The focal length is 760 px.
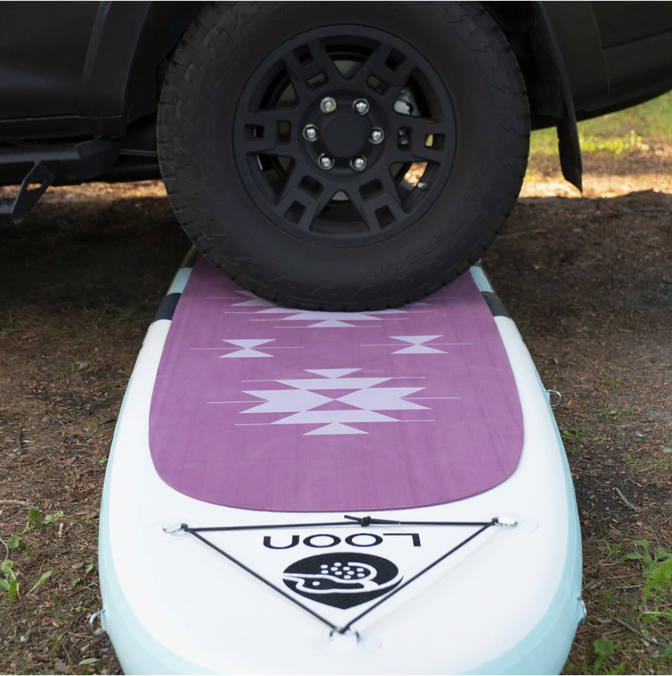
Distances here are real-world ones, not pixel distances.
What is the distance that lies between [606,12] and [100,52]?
1506mm

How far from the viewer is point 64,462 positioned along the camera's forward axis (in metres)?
2.25

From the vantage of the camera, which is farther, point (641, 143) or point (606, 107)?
point (641, 143)

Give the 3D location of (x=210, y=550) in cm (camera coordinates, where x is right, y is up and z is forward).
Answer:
(-26, -44, 156)

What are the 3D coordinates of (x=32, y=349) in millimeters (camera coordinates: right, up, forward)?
(-1125, -43, 2820)

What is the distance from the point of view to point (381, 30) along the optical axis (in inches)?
90.2

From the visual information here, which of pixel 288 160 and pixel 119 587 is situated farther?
pixel 288 160

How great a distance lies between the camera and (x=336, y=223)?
2568 millimetres

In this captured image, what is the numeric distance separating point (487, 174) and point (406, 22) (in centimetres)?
52

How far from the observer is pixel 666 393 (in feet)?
8.42

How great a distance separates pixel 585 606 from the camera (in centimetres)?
165

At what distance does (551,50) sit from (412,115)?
456 millimetres

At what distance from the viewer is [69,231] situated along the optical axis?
396cm

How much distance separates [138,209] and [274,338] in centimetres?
223

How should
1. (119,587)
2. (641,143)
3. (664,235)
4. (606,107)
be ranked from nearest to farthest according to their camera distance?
(119,587) → (606,107) → (664,235) → (641,143)

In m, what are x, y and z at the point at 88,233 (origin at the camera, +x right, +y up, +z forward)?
(-1.28, 0.54, 3.93)

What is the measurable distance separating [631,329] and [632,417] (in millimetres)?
651

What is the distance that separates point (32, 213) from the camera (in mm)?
4254

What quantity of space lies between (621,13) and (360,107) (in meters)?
0.83

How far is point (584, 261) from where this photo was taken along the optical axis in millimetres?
3566

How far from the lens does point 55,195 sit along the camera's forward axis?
14.9 ft

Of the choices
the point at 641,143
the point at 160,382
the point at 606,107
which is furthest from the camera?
the point at 641,143

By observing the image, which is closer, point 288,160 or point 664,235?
point 288,160
